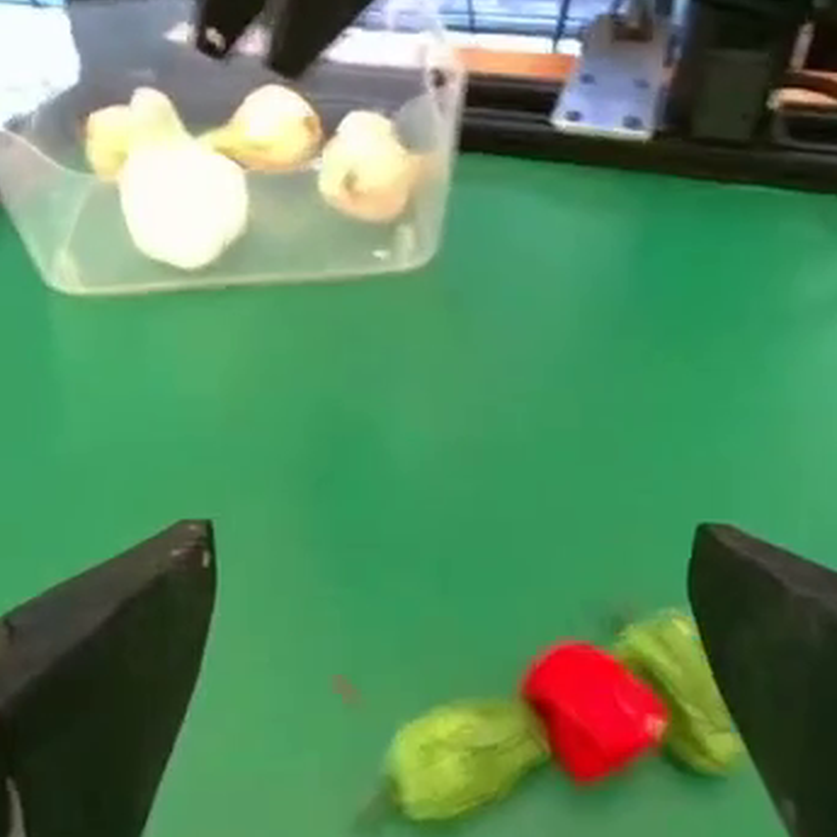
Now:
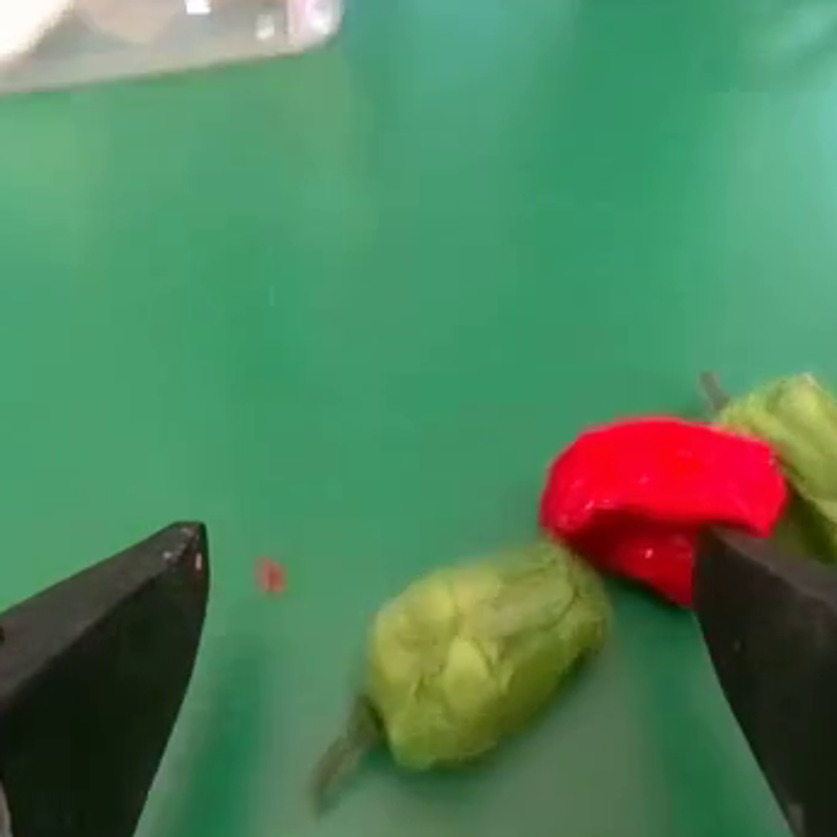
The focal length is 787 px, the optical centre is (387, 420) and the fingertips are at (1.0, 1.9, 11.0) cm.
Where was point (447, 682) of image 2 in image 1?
[437, 772]
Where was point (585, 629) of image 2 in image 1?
[530, 760]
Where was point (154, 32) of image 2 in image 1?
[303, 248]
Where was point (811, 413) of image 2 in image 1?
[681, 639]
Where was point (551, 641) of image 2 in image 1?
[507, 761]
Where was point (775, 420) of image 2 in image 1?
[661, 642]
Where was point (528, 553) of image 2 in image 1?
[501, 701]
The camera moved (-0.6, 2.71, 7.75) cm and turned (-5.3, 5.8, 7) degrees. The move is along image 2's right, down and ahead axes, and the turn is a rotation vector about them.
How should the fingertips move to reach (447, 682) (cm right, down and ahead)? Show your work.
Same point in image 1: (437, 772)
Lens distortion: small
Corrected for the turn = (437, 772) rotated by (5.3, -5.8, -7) degrees = (394, 683)
Disparity in x = 394 - 447 = -53 px
Pixels from centre = 394 - 387 = 7 px
Depth = (focal length · move right - pixels from centre · move ahead) / disparity = (787 · (-0.6) - 7 · 7.75) / (-53) = (-472.2 - 54.25) / (-53) = -526.45 / (-53) = 9.9 cm
Right of the camera = (x - centre x) · depth / focal length = (447 - 387) · 9.9 / 787 = 0.8 cm
Down from the camera = (y - centre y) · depth / focal length = (682 - 420) · 9.9 / 787 = 3.3 cm
From the fingertips = (right, down, depth) - fingertips = (0.8, 3.3, 9.9) - (1.0, 1.9, 11.0) = (-0.2, 1.4, -1.1) cm
Between the fingers? yes
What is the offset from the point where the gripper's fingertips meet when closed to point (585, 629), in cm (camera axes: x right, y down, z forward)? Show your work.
Same point in image 1: (530, 760)
Lens distortion: small
Corrected for the turn = (530, 760) rotated by (5.3, -5.8, -7) degrees = (480, 658)
Disparity in x = 480 - 585 = -105 px
Pixels from centre = 480 - 387 = 93 px
Depth = (focal length · move right - pixels from centre · move ahead) / disparity = (787 · (-0.6) - 93 · 7.75) / (-105) = (-472.2 - 720.75) / (-105) = -1192.95 / (-105) = 11.4 cm
Right of the camera = (x - centre x) · depth / focal length = (585 - 387) · 11.4 / 787 = 2.9 cm
Down from the camera = (y - centre y) · depth / focal length = (629 - 420) · 11.4 / 787 = 3.0 cm
From the fingertips = (right, down, depth) - fingertips = (2.9, 3.0, 11.4) - (1.0, 1.9, 11.0) = (1.9, 1.1, 0.4) cm
Between the fingers? maybe
